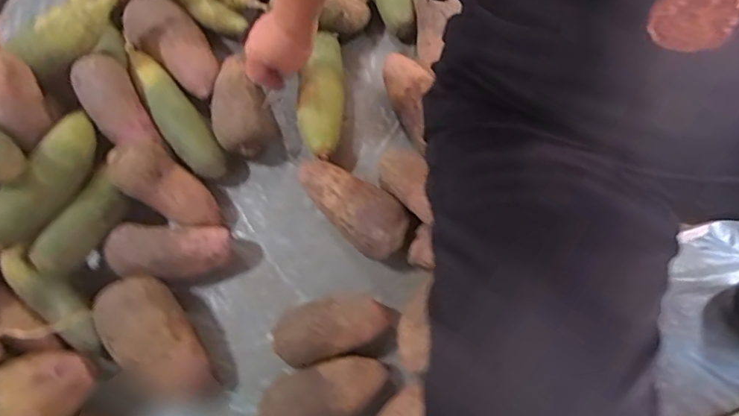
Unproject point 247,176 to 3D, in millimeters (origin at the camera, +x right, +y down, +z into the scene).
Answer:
(-167, -43, 732)

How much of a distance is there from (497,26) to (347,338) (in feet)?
1.27

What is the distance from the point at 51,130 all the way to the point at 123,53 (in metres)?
0.15

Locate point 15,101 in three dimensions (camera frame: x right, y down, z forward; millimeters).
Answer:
(-414, -124, 651)

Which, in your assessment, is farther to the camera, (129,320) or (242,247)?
(242,247)

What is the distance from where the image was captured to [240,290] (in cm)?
68.6

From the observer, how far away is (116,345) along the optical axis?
0.59 meters

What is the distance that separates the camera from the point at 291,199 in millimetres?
719

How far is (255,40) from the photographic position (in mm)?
594

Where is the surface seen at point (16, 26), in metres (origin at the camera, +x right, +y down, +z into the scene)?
(-0.554, -0.284, 0.880)

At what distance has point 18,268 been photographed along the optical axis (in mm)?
637

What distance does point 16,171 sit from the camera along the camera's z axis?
606 millimetres

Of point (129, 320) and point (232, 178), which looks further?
point (232, 178)

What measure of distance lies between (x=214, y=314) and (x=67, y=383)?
16.7 centimetres

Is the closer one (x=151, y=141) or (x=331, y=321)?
(x=331, y=321)

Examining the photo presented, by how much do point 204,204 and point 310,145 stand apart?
0.16 m

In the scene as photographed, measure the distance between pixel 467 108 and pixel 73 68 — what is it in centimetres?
56.8

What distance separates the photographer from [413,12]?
29.70 inches

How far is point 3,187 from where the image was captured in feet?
1.99

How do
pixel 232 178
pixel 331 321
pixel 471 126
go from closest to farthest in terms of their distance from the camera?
pixel 471 126 → pixel 331 321 → pixel 232 178

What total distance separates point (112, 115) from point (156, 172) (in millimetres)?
116

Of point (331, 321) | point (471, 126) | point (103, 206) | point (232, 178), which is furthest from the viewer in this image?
point (232, 178)

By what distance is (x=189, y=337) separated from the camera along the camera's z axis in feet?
2.06
